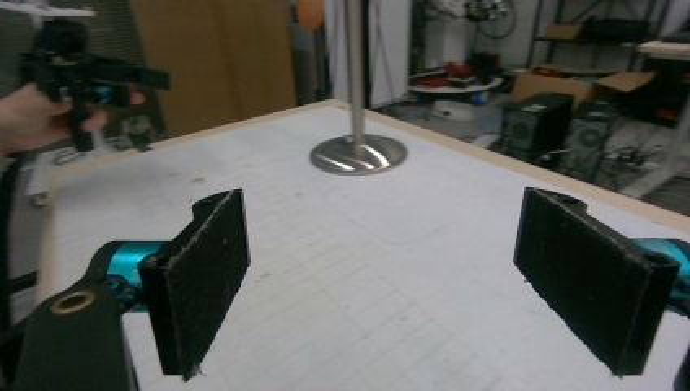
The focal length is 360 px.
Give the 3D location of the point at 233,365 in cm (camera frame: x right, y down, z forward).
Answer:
(-7.6, 11.6, 24.0)

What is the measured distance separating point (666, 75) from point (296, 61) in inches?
91.99

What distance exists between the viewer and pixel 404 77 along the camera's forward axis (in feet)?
9.323

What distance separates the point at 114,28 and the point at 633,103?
3.410 meters

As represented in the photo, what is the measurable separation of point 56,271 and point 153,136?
2.115 metres

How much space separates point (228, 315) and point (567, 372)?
0.786 feet

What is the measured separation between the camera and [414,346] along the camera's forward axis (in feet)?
0.803

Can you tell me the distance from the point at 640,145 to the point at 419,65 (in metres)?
1.947

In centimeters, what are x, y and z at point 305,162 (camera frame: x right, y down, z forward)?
(-5.8, -4.8, 52.3)

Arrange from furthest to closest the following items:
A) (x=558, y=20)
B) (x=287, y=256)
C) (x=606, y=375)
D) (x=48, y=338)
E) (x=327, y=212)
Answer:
(x=558, y=20) → (x=327, y=212) → (x=287, y=256) → (x=606, y=375) → (x=48, y=338)

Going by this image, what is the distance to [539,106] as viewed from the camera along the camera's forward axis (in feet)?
5.426

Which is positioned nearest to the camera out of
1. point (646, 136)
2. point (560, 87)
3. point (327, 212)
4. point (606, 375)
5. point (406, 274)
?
point (606, 375)

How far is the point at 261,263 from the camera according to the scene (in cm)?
33.0

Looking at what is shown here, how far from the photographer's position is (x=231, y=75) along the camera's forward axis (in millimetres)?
1920

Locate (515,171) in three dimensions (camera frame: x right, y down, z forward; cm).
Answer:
(22.2, -3.0, 45.9)

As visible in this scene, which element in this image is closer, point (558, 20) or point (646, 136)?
point (646, 136)

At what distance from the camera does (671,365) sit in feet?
0.729

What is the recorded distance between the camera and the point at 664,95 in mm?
2160

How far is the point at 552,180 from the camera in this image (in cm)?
43.5

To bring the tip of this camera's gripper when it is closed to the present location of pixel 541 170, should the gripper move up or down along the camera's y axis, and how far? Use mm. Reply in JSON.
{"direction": "up", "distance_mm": 39}

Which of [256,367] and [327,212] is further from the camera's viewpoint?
[327,212]

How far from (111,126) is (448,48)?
9.118ft

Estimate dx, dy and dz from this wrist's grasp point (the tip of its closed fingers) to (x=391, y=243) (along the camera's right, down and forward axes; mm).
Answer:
(36, 41, 232)

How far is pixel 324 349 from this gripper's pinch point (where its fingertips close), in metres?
0.170

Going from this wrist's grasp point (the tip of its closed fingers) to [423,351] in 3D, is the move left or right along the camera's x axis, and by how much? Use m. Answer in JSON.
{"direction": "right", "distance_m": 0.045}

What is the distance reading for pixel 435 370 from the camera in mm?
228

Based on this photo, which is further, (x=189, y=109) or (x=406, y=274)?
(x=189, y=109)
